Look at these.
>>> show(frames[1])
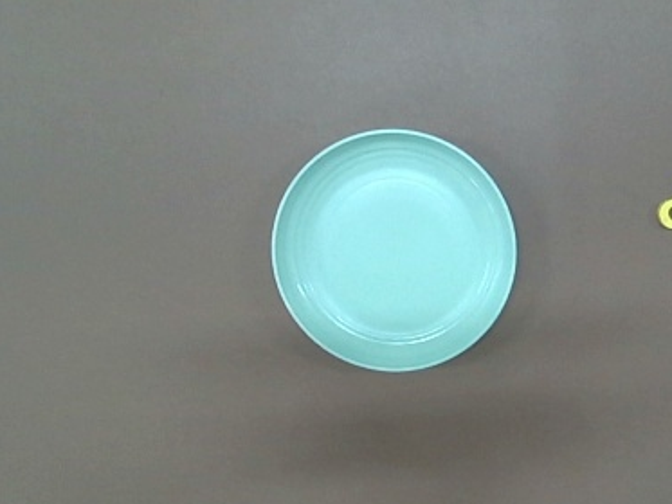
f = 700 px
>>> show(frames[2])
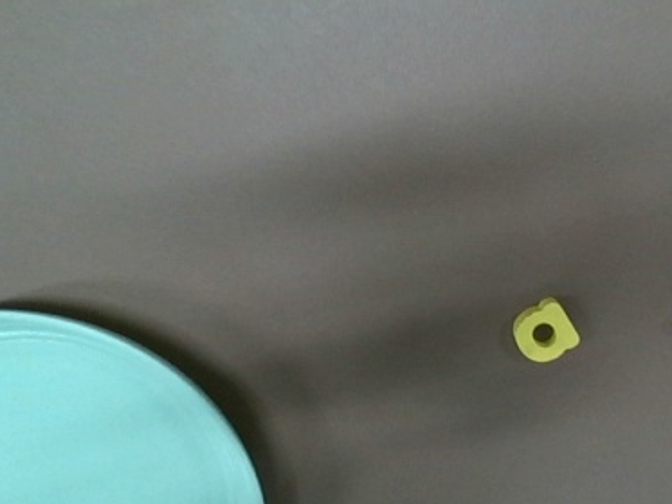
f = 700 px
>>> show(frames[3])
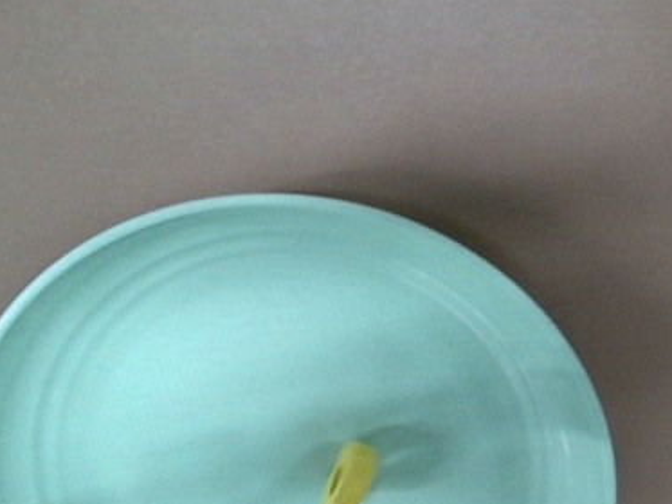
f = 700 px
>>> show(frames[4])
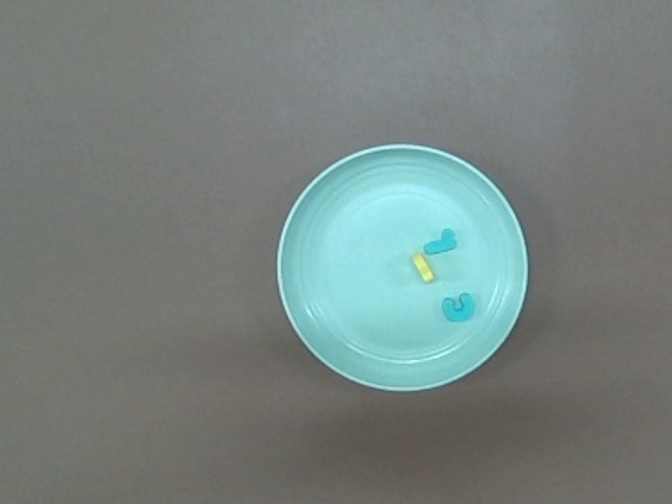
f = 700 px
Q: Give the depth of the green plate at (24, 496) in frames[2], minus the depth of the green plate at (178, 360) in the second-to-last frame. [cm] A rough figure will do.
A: 11 centimetres
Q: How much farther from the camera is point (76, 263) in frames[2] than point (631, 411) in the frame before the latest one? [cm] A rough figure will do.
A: 9 centimetres
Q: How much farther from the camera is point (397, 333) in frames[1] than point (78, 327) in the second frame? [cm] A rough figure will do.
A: 31 centimetres
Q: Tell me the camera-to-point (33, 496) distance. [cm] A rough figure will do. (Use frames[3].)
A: about 23 centimetres
